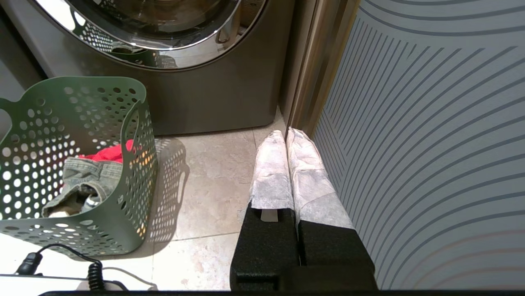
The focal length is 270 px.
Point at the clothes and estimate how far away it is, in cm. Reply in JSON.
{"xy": [88, 176], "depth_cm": 63.7}
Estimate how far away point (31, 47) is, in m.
0.661
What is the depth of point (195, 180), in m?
0.852
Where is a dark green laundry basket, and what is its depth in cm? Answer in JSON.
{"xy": [82, 114], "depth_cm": 73.2}
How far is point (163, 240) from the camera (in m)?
0.725
